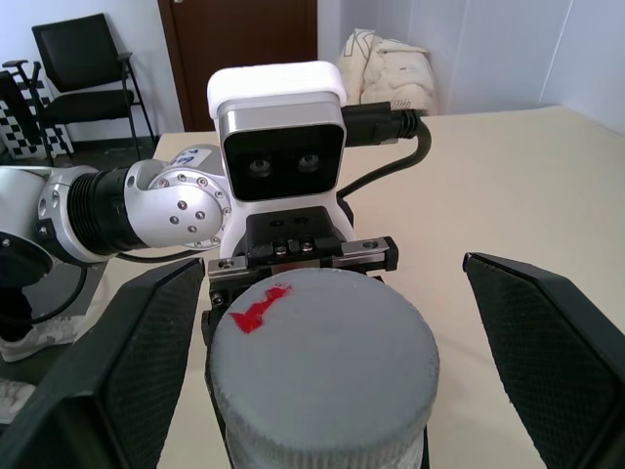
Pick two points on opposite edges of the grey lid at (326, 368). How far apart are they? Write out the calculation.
True size ~ 4.6 cm
Opposite edges: (210, 368), (437, 368)
Size in pixels = 437 - 210 = 227 px
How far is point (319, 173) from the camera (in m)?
0.151
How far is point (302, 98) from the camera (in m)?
0.130
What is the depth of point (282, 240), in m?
0.153
